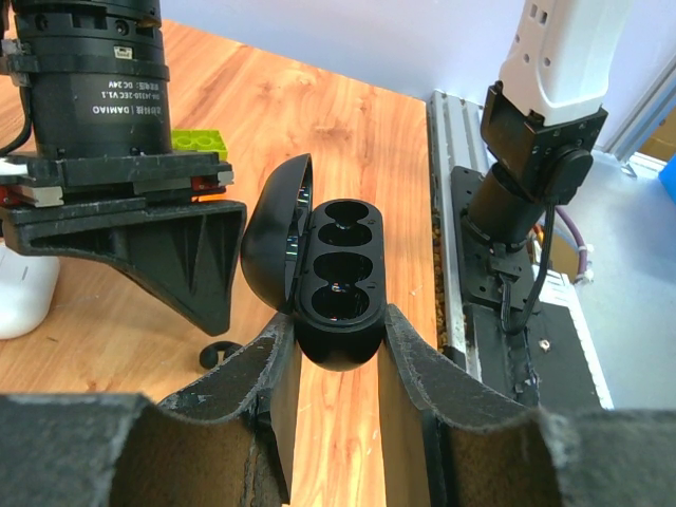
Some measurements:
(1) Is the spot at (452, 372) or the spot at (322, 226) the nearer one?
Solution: The spot at (452, 372).
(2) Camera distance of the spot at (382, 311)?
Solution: 116 mm.
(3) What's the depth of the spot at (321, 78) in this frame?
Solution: 600 mm.
